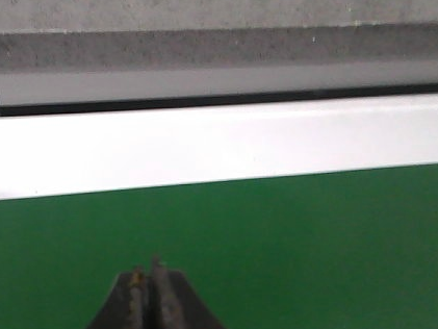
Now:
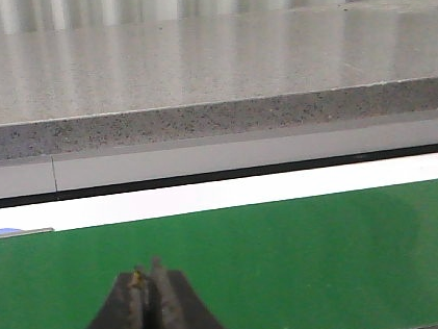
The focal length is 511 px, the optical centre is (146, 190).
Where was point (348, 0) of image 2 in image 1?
out of view
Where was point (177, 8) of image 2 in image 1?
out of view
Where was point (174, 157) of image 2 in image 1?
[128, 82]
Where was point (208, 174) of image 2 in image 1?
[162, 100]
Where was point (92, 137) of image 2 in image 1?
[38, 55]
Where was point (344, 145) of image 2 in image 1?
[304, 82]
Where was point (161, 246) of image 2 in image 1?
[108, 231]
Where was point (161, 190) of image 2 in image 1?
[111, 115]
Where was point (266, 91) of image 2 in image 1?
[235, 17]
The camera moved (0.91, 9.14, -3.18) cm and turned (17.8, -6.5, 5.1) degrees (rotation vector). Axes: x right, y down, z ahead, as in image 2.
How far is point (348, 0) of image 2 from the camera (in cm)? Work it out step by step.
In image 1: out of view, so can't triangulate
Depth by eye ≈ 106.8 cm
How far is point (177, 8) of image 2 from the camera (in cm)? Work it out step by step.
In image 1: out of view, so can't triangulate
Depth by eye ≈ 106.4 cm
